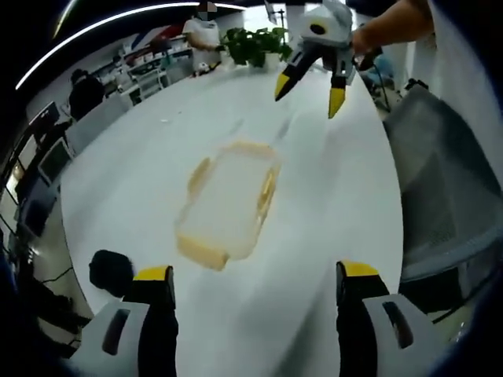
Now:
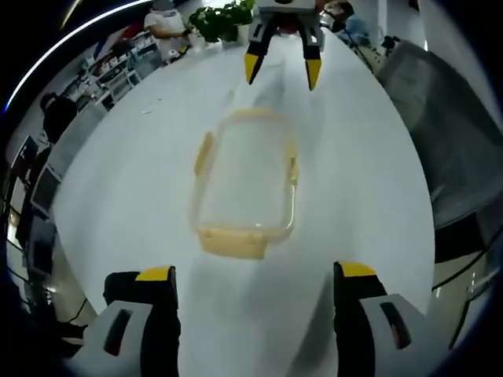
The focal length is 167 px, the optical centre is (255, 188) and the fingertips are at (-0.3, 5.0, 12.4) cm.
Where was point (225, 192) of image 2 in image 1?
[207, 210]
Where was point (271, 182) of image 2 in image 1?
[246, 211]
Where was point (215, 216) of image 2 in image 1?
[195, 229]
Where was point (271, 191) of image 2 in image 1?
[243, 217]
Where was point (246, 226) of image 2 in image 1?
[214, 241]
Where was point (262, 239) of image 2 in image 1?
[225, 254]
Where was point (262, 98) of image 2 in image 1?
[265, 135]
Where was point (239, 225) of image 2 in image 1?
[210, 240]
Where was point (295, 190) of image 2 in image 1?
[263, 221]
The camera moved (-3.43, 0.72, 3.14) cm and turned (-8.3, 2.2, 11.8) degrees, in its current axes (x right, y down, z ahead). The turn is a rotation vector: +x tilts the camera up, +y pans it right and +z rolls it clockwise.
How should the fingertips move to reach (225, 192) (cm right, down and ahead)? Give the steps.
Match in image 1: (207, 210)
Lens distortion: too large to triangulate
Depth by eye ≈ 18.3 cm
Right of the camera = (x - centre x) · depth / focal length = (225 - 255) · 18.3 / 167 = -3.3 cm
Down from the camera = (y - centre y) · depth / focal length = (192 - 188) · 18.3 / 167 = 0.4 cm
From the fingertips = (right, down, depth) - fingertips = (-3.3, 0.4, 18.3) - (-0.3, 5.0, 12.4) = (-3.0, -4.6, 5.9) cm
Would the fingertips close on that exact spot? no
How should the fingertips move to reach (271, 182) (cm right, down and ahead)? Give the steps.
Match in image 1: (246, 211)
Lens distortion: small
Corrected for the turn = (246, 211) rotated by (8.3, -2.2, -11.8) degrees = (242, 189)
Disparity in x = 242 - 271 = -29 px
Pixels from centre = 242 - 255 = -13 px
Depth = (focal length · move right - pixels from centre · move ahead) / disparity = (167 · (-3.43) - (-13) · 3.14) / (-29) = (-572.81 - (-40.82)) / (-29) = -531.99 / (-29) = 18.3 cm
Right of the camera = (x - centre x) · depth / focal length = (271 - 255) · 18.3 / 167 = 1.8 cm
Down from the camera = (y - centre y) · depth / focal length = (182 - 188) · 18.3 / 167 = -0.7 cm
From the fingertips = (right, down, depth) - fingertips = (1.8, -0.7, 18.3) - (-0.3, 5.0, 12.4) = (2.1, -5.7, 5.9) cm
Would the fingertips close on that exact spot? no
